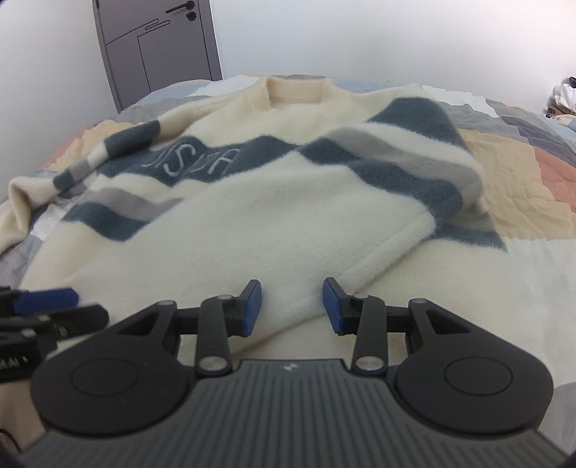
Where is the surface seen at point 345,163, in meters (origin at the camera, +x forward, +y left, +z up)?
(0.223, -0.045, 0.054)

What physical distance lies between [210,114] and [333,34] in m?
0.841

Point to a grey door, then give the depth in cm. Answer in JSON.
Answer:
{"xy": [158, 43], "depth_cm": 108.7}

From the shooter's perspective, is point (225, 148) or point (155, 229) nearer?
point (155, 229)

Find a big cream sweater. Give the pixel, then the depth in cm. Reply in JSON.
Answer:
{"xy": [252, 216], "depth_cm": 19.3}

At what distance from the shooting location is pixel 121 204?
0.771ft

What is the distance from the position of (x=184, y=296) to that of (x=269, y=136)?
221mm

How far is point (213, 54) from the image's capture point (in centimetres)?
108.6

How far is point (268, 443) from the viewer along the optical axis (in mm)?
34

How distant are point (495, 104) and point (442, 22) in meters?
0.533

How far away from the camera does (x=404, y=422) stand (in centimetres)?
3.7

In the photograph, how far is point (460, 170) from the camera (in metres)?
0.187

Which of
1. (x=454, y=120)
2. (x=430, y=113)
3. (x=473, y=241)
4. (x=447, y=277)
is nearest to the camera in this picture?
(x=447, y=277)

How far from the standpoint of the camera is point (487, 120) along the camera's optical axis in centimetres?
38.5

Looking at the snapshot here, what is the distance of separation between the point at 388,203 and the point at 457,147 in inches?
4.47

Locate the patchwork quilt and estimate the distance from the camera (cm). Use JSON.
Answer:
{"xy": [504, 162], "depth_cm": 29.4}

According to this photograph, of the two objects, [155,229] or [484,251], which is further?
[155,229]

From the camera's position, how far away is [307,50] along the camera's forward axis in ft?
3.167

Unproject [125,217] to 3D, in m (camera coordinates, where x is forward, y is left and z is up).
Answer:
(0.230, 0.167, 0.008)

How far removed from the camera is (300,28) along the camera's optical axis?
2.960 feet
